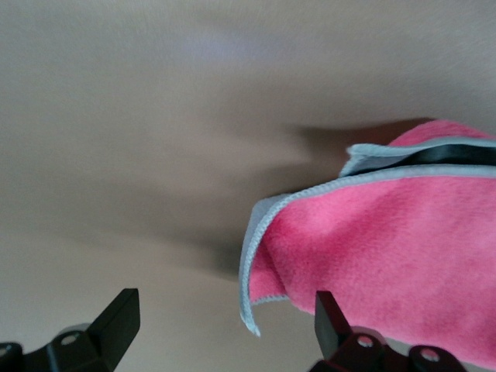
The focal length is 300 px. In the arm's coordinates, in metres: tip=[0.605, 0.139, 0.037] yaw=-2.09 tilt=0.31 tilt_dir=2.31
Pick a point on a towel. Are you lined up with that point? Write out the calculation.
Towel: pixel (387, 249)
Spot straight below the gripper: (238, 253)
Error right in the picture ≈ 0.086 m
Error up in the picture ≈ 0.020 m
Picture right, in the arm's axes = (cos(yaw), sin(yaw)) = (cos(-2.09), sin(-2.09)) = (-0.496, -0.868)
Picture up, in the arm's axes = (-sin(yaw), cos(yaw)) = (0.868, -0.496)
Move = error right × picture right + error up × picture up = 0.086 × (-0.496, -0.868) + 0.020 × (0.868, -0.496) = (-0.025, -0.085) m
Target = tip + move = (0.605, 0.139) + (-0.025, -0.085) = (0.580, 0.054) m
Length of the move = √((-0.025)² + (-0.085)²) = 0.089 m
Lined up (within 0.02 m)? 0.089 ≥ 0.02, so no
